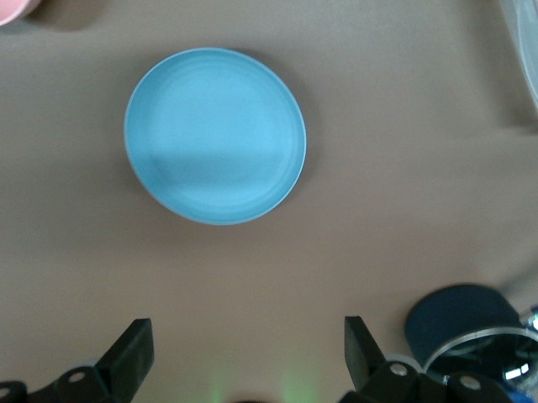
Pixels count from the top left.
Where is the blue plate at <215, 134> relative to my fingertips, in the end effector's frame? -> The hand-frame displacement from the fingertips to the blue plate at <215, 134> is 5.1 centimetres to the left, 11.3 centimetres up and 22.9 centimetres forward.
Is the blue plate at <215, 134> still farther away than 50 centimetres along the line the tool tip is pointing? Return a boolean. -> false
